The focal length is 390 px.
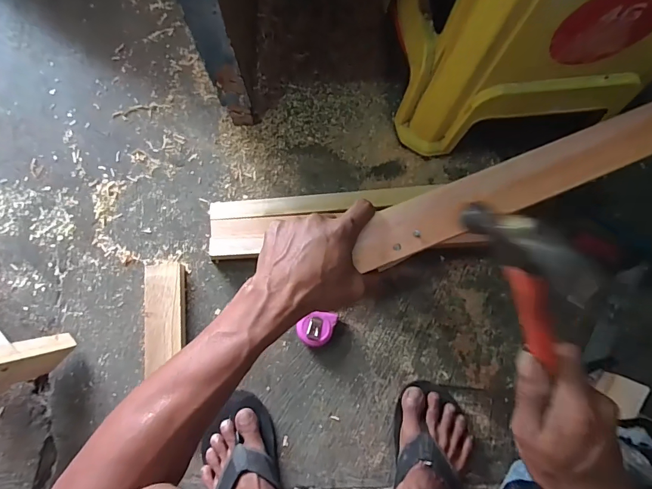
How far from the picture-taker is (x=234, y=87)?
0.610 meters

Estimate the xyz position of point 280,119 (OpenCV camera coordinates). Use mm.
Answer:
(-84, -227, 711)

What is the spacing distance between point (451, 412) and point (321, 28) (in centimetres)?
70.3

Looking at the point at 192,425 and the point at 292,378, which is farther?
the point at 292,378

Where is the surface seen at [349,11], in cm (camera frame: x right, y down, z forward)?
(4.2, -43.9, 74.2)

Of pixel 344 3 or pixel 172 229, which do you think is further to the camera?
pixel 344 3

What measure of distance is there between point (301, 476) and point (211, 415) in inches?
13.94

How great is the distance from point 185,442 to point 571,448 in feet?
0.961

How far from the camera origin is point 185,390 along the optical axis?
30.5cm

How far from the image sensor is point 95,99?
0.706m

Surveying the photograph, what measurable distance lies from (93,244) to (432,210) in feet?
1.851

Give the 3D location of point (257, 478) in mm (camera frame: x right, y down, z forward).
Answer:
(-98, 331, 552)

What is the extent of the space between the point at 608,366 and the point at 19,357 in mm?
856

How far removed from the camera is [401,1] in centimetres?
59.8

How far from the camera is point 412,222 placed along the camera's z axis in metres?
0.405

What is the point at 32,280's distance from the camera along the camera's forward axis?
25.13 inches

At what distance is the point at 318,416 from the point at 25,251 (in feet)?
1.836

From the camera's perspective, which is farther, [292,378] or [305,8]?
[305,8]

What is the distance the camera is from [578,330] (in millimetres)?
641

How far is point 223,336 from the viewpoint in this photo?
0.325m

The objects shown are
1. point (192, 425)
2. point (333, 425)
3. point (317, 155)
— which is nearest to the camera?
point (192, 425)

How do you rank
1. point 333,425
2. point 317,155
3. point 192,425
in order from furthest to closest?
point 317,155
point 333,425
point 192,425

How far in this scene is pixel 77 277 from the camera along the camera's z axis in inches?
25.39
